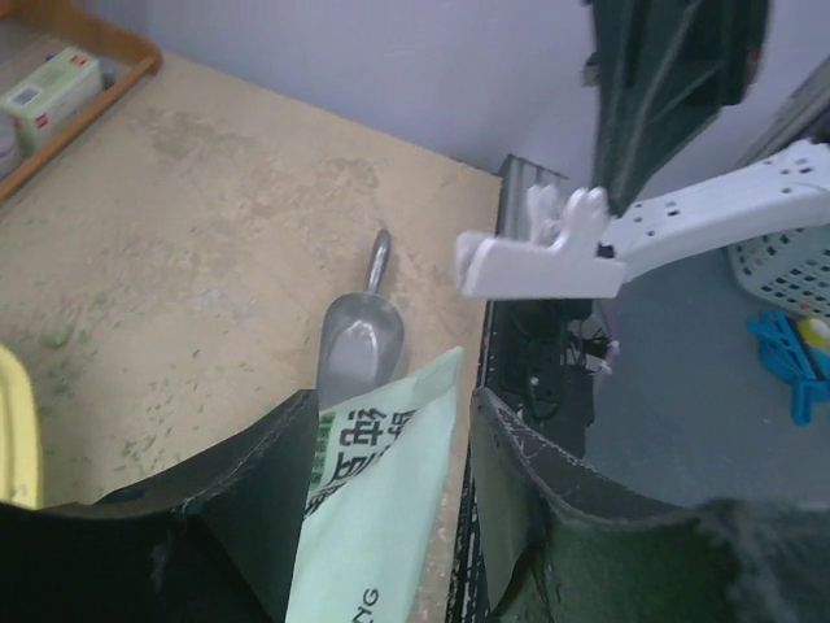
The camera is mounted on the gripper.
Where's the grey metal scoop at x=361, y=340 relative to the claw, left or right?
left
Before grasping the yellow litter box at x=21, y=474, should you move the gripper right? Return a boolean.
false
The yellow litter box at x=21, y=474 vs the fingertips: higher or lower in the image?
lower
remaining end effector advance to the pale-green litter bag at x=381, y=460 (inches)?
1.5 in
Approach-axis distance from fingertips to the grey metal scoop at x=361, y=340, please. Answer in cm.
24.5 cm
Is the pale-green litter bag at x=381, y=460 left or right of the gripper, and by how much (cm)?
1.2 cm left
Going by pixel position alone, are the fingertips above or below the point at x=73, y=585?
above
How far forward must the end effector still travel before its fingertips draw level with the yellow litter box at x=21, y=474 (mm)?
50 mm
